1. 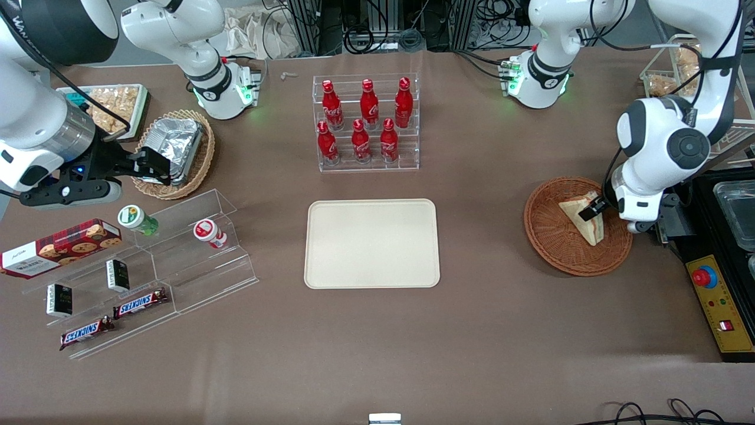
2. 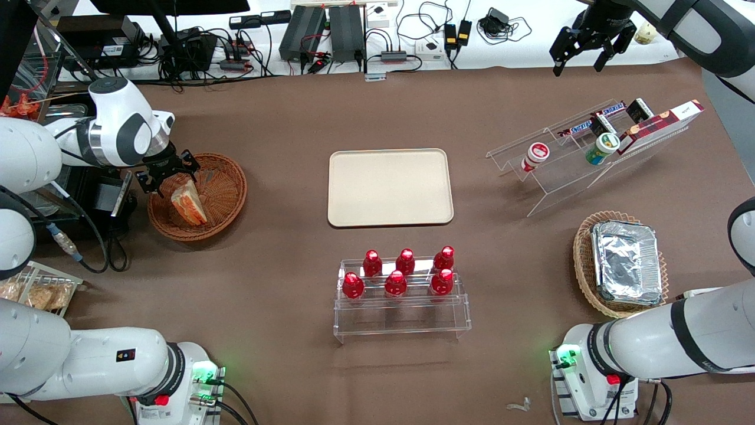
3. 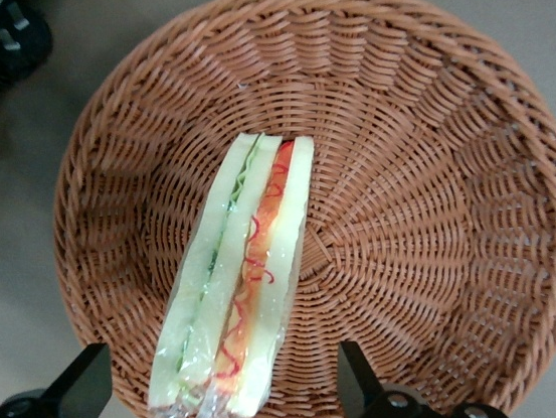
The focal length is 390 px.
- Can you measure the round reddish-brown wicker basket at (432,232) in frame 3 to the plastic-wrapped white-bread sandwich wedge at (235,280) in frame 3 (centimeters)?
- 13.4 centimeters.
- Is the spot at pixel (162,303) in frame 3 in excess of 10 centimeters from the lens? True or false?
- True.
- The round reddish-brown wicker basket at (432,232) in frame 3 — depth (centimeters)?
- 24.3 centimeters.
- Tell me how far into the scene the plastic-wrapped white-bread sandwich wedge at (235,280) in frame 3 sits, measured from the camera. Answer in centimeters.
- 17.8 centimeters.
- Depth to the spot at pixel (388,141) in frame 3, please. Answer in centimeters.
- 23.8 centimeters.
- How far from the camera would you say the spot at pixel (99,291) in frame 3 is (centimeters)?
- 24.7 centimeters.
